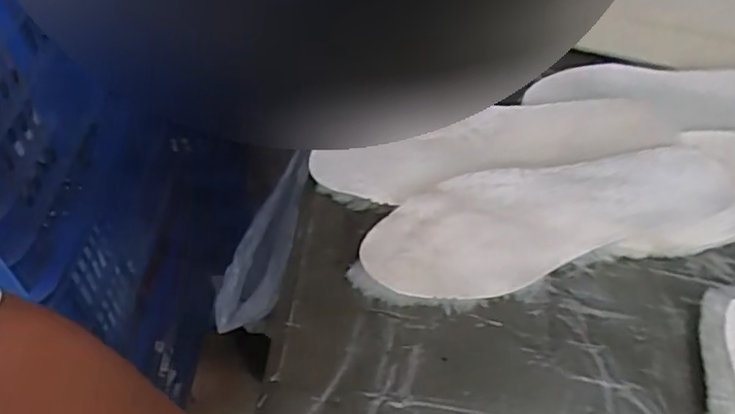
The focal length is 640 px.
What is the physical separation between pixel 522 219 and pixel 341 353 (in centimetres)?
15.7

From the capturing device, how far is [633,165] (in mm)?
479

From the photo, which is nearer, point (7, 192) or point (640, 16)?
point (7, 192)

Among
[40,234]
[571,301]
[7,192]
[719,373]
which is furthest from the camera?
[40,234]

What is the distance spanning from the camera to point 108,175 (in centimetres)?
70.9

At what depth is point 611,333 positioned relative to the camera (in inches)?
16.90

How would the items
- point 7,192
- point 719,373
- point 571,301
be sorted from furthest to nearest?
point 7,192 → point 571,301 → point 719,373

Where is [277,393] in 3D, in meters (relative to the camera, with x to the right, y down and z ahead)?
(-0.055, 0.113, 0.390)

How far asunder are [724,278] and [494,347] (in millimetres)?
184

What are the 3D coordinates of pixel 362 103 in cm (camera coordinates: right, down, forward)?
(-0.4, -8.7, 54.3)

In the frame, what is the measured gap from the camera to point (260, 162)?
40.63 inches

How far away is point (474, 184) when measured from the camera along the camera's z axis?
47.2 cm

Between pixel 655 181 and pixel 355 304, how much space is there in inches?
9.40

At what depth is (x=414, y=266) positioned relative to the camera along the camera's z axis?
0.430 meters

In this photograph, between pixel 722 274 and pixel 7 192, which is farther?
pixel 7 192

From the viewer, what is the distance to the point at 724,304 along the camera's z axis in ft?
1.404

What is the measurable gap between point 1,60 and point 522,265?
1.508ft

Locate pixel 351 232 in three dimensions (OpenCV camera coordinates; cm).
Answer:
(-1.1, 1.8, 45.7)

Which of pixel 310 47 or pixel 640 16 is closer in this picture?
pixel 310 47

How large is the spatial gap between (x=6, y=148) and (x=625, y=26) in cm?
63.7

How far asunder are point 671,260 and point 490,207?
141 mm

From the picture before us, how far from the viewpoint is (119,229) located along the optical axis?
0.780 meters

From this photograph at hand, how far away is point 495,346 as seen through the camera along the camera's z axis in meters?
0.418
